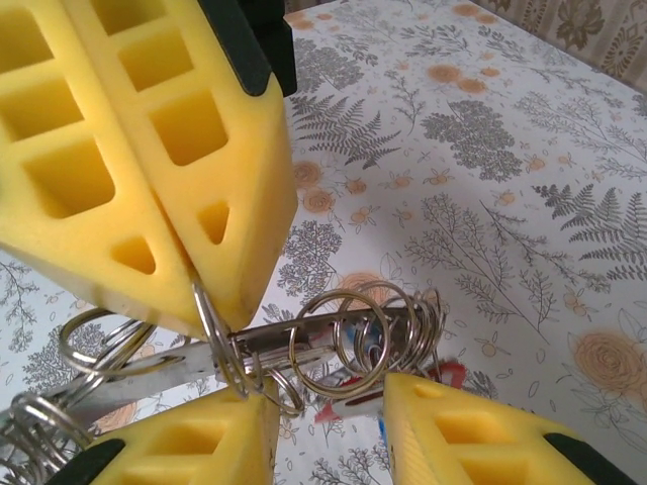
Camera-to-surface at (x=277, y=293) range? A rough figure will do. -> 31 cm
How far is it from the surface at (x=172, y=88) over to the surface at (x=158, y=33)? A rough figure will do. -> 1 cm
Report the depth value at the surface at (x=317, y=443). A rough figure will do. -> 25 cm
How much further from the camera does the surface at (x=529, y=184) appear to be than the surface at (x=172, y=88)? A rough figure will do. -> 30 cm
